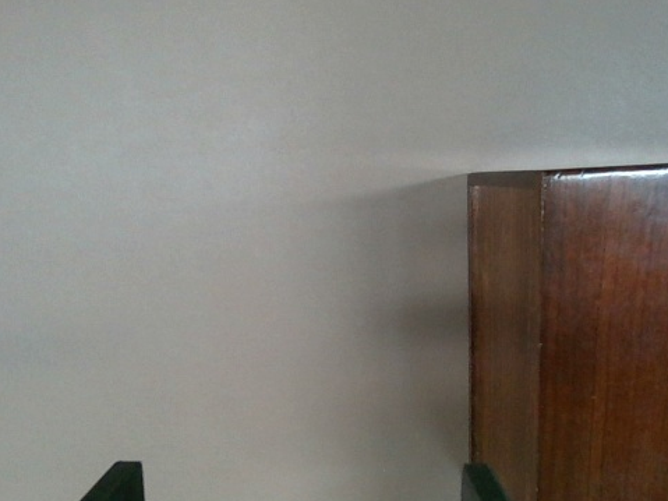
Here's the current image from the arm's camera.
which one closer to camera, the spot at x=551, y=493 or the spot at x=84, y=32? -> the spot at x=551, y=493
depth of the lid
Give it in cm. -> This photo doesn't show any lid.
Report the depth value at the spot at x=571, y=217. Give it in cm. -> about 34 cm
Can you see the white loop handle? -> nope
